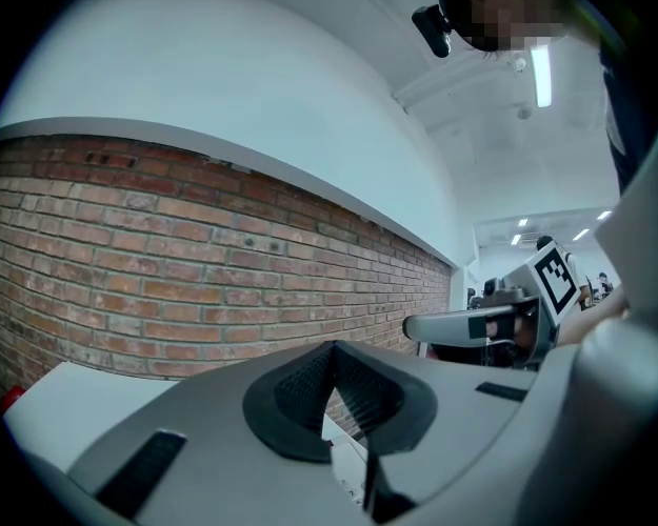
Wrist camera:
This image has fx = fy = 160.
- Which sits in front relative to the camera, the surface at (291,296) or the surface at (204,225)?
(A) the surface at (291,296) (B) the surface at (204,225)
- B
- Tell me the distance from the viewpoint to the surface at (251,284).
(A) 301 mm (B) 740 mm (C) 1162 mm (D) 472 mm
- D
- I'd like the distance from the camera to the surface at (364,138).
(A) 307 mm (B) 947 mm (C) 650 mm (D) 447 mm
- C
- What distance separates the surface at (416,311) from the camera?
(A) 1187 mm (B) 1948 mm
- A
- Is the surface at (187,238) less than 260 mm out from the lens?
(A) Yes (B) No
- B
